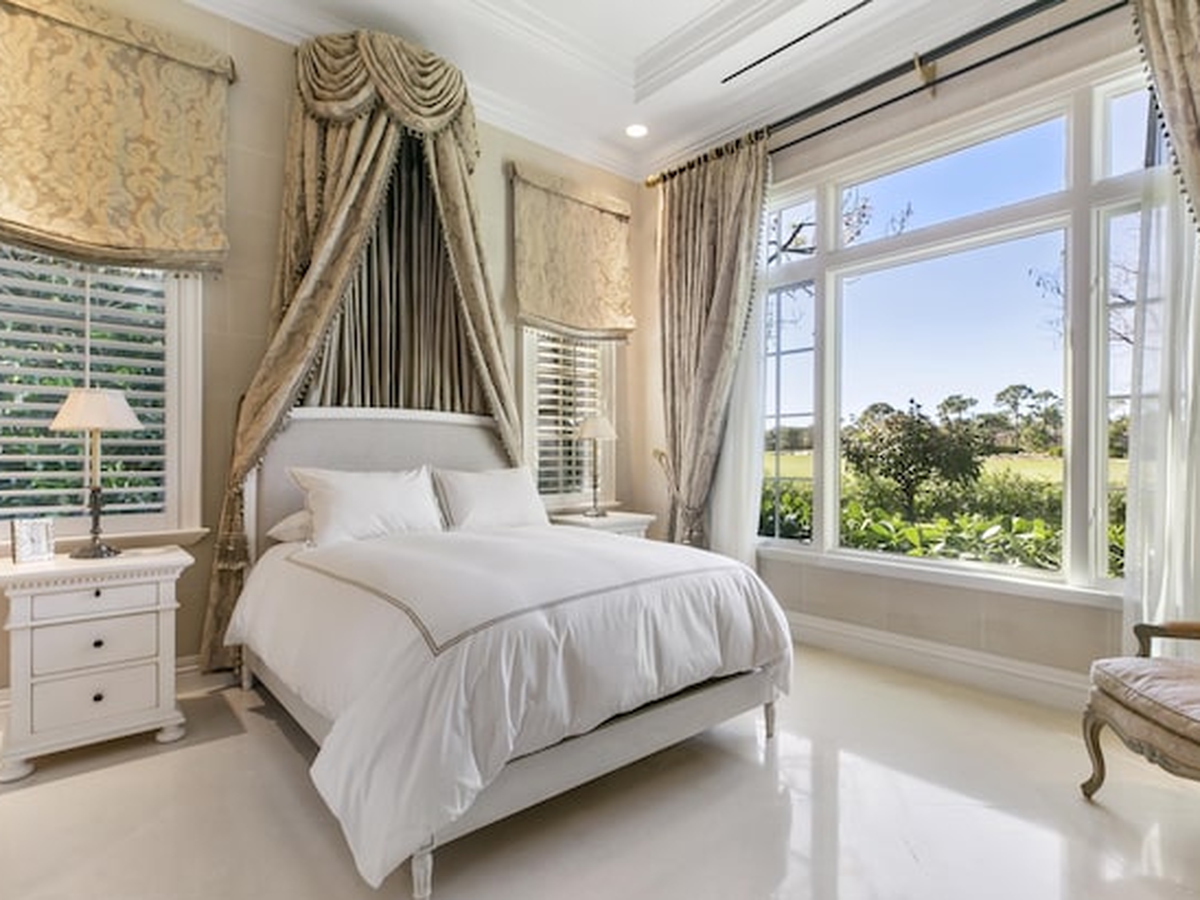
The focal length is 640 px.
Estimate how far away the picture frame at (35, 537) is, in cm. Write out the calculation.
Opposite edges: (33, 517), (32, 562)
Real size ≈ 16.6 cm
Size in the image = √((33 − 32)² + (562 − 517)²) = 45 px
Depth = focal length × real size ÷ size in the image = 640 × 16.6 ÷ 45 = 236.1 cm
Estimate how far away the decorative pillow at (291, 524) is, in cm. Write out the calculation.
Opposite edges: (267, 531), (311, 531)
Real size ≈ 20.2 cm
Size in the image = 311 − 267 = 44 px
Depth = focal length × real size ÷ size in the image = 640 × 20.2 ÷ 44 = 293.8 cm
